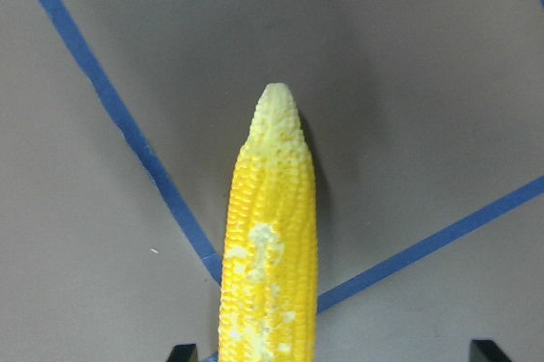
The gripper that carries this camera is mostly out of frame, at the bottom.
Operator: Is the corn at 270,277 left or right of the gripper, and by how much? In cm, please.
Robot: 2.5 centimetres left
Operator: how much further forward from the gripper tips to the corn at 270,277
In cm, please.
Robot: 5.5 centimetres
Operator: in gripper frame, up/down to the corn at 270,277? In cm, please.
Robot: 1.0 centimetres up
